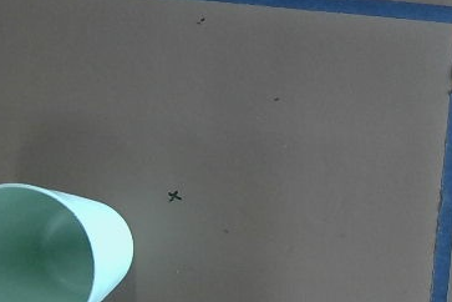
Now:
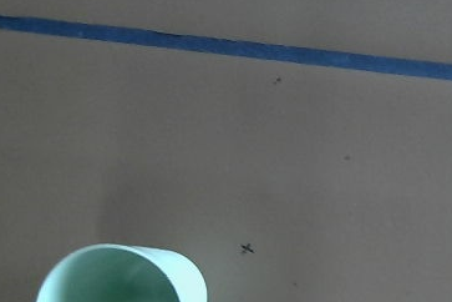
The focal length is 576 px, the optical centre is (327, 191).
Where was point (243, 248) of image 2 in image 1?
[170, 196]
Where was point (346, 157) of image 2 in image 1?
[275, 98]
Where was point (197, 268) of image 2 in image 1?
[121, 218]
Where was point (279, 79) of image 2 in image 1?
[203, 18]
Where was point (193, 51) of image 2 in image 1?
out of view
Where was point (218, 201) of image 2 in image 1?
[143, 147]
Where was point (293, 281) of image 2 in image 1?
[223, 228]
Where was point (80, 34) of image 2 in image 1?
out of view
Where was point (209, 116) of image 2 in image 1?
[131, 58]
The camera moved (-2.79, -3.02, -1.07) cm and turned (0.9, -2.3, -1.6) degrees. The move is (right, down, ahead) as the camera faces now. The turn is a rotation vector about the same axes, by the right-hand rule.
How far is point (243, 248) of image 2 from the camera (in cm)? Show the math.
Match in image 1: (170, 196)
Lens distortion: small
Corrected for the turn = (170, 196) rotated by (-0.9, 2.3, 1.6) degrees = (194, 201)
Parallax in x = 194 − 243 = -49 px
Pixels from centre = 194 − 327 = -133 px
Depth = (focal length × move right − pixels from centre × move ahead) / parallax = (576 × (-2.79) − (-133) × (-1.07)) / (-49) = (-1607.04 − 142.31) / (-49) = -1749.35 / (-49) = 35.7 cm
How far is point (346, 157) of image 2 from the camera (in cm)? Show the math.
Match in image 1: (275, 98)
Lens distortion: small
Corrected for the turn = (275, 98) rotated by (-0.9, 2.3, 1.6) degrees = (301, 106)
Parallax in y = 106 − 157 = -51 px
Pixels from centre = 106 − 191 = -85 px
Depth = (focal length × move down − pixels from centre × move ahead) / parallax = (576 × (-3.02) − (-85) × (-1.07)) / (-51) = (-1739.52 − 90.95) / (-51) = -1830.47 / (-51) = 35.9 cm
